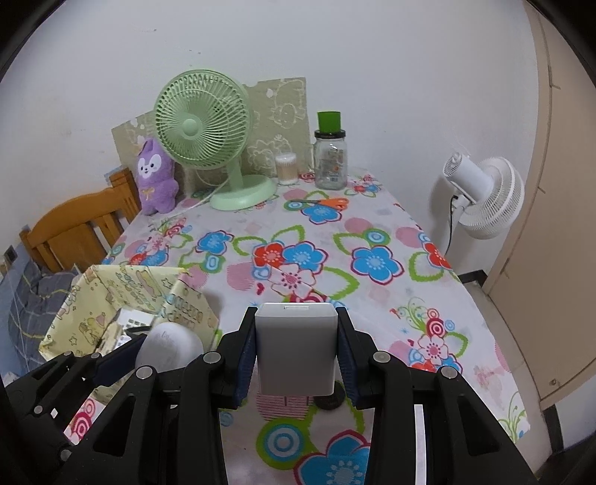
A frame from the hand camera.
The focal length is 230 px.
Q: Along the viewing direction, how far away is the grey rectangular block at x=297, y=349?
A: It's about 10.3 cm away.
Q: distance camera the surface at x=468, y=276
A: Depth: 106.9 cm.
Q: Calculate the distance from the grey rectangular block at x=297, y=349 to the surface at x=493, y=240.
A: Approximately 131.8 cm.
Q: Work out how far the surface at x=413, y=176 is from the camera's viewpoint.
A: Depth: 66.6 cm.
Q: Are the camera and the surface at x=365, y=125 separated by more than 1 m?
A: No
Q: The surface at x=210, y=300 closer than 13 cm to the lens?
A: No
